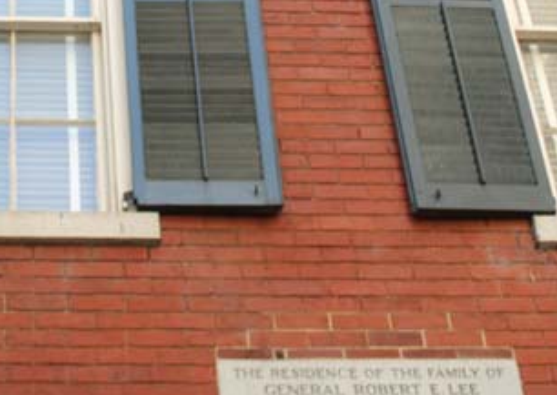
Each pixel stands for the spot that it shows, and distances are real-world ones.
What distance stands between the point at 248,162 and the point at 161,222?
1.64 feet

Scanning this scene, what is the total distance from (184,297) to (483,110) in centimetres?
174

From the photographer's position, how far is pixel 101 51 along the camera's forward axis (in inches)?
296

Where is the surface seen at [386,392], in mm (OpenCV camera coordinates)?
(450, 808, 6434)

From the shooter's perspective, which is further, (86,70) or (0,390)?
(86,70)

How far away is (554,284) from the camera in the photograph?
6843 mm

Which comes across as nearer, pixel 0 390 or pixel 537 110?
pixel 0 390

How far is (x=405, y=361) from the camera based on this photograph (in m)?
6.53

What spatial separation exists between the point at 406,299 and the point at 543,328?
61 cm

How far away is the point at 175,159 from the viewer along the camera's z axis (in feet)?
22.8

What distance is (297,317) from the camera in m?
6.63

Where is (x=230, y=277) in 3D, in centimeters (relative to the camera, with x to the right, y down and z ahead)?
(-21, 35, 670)

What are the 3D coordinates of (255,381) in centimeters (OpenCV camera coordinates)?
(-9, 76, 641)

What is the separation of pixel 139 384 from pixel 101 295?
17.7 inches

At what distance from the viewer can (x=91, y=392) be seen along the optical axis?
629cm

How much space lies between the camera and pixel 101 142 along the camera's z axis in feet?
23.7

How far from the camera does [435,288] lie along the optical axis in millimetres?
6777

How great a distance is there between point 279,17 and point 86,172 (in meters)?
1.26

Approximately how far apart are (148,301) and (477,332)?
142 centimetres

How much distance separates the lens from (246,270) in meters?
6.74
